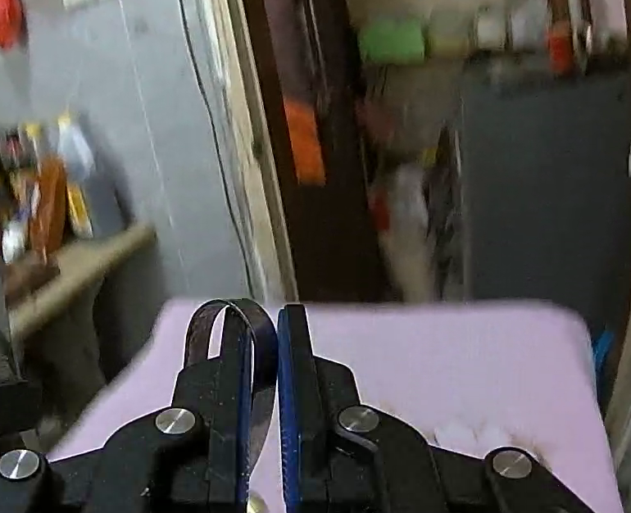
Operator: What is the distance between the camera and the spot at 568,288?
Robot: 116.7cm
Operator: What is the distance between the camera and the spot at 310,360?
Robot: 10.2cm
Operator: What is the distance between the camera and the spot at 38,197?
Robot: 85.9cm
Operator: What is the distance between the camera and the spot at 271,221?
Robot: 91.2cm
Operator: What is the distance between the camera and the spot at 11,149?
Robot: 93.7cm
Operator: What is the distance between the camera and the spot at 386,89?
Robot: 194.0cm
